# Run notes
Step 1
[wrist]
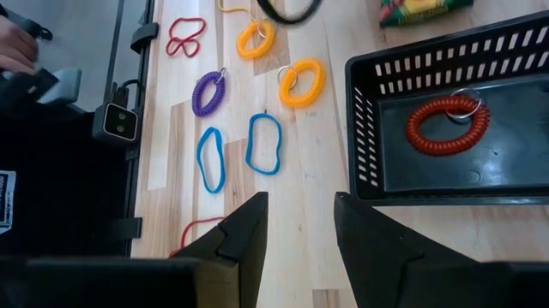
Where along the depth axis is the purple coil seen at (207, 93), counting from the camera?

It's about 35.1 centimeters away.

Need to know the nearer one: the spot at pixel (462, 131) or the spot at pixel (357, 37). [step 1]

The spot at pixel (462, 131) sits closer.

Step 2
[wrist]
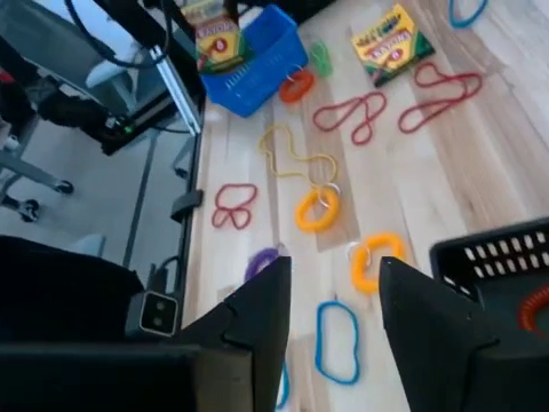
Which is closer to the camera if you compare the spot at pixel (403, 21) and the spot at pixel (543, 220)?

The spot at pixel (543, 220) is closest.

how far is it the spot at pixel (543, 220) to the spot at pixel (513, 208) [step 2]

The distance is about 7.0 centimeters.

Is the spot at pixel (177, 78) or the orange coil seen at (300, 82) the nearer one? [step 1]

The nearer one is the orange coil seen at (300, 82).

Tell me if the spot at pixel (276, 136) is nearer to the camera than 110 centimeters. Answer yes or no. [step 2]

Yes

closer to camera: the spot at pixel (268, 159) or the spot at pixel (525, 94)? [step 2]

Going with the spot at pixel (525, 94).

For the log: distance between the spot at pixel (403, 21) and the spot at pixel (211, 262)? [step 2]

My estimate is 36.5 centimeters.

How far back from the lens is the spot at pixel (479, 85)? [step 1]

I'd estimate 21.2 centimeters.

